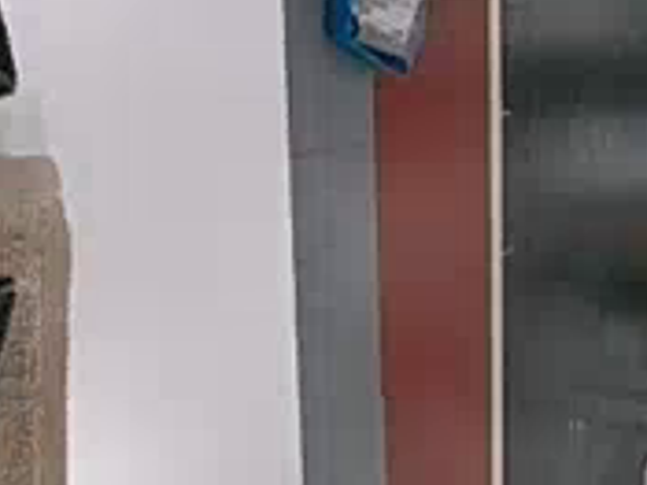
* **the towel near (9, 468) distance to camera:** 0.23 m.
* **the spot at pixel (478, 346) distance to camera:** 2.88 m.
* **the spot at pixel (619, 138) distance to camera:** 4.61 m.
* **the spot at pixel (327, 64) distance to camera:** 1.87 m.
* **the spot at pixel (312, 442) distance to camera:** 1.95 m.
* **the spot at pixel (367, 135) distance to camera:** 2.06 m.
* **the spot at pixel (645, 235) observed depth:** 5.38 m.
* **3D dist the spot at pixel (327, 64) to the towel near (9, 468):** 1.71 m.
